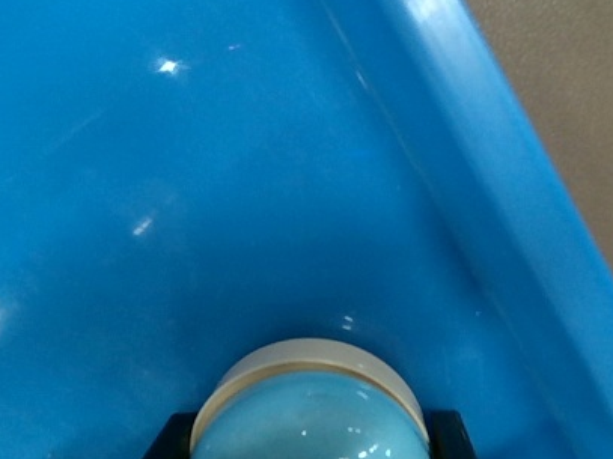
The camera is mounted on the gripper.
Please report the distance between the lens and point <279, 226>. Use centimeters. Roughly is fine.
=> 15 cm
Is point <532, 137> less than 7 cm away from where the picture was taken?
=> No
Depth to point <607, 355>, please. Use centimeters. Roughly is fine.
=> 12 cm
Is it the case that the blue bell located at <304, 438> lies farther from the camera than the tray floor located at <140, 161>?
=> No
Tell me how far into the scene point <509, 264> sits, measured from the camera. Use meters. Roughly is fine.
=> 0.13 m
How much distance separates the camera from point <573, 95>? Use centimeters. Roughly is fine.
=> 14 cm
